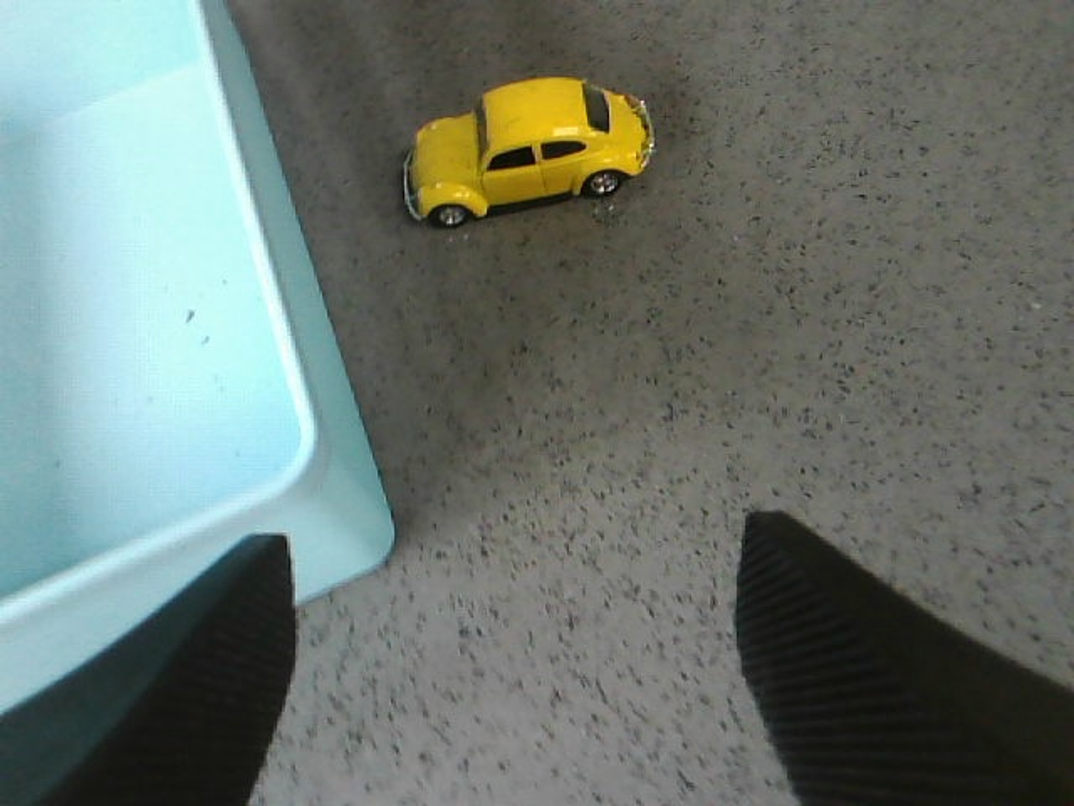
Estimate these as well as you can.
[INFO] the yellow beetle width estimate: 5.0 cm
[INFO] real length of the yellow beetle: 11.1 cm
